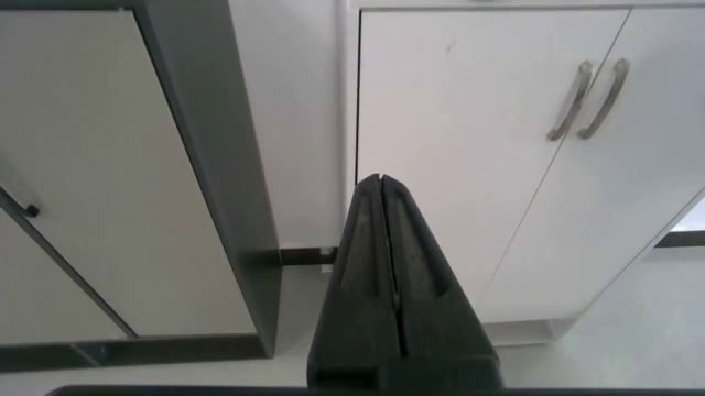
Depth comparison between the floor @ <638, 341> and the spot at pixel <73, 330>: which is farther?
floor @ <638, 341>
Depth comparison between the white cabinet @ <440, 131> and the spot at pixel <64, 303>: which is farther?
spot at pixel <64, 303>
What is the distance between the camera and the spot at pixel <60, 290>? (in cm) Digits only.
51.3
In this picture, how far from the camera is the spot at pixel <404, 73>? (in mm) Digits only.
306
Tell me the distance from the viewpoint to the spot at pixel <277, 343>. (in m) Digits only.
0.762
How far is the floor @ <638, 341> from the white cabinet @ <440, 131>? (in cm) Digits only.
80.4
